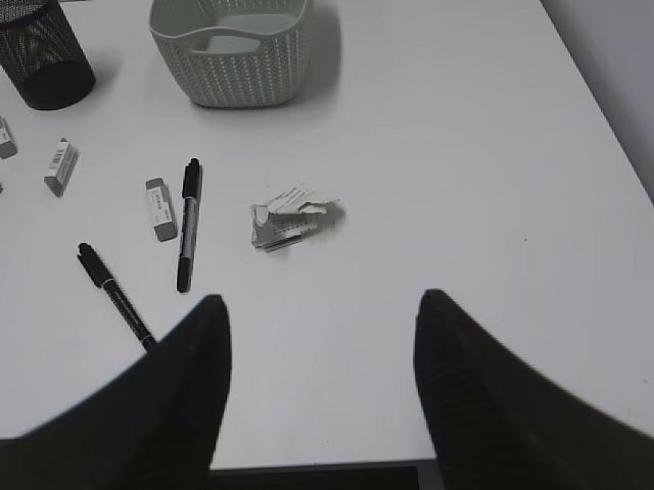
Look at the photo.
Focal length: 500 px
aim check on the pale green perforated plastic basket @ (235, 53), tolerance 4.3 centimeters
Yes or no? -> no
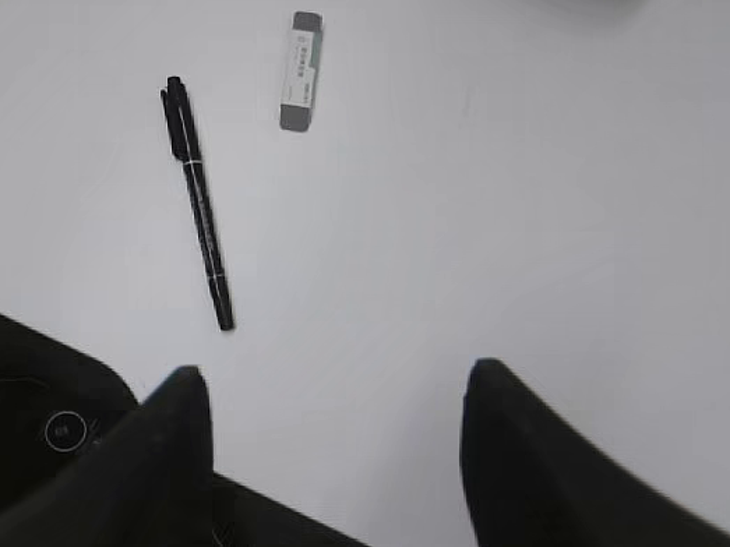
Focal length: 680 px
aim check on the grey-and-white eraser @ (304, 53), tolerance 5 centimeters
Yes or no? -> yes
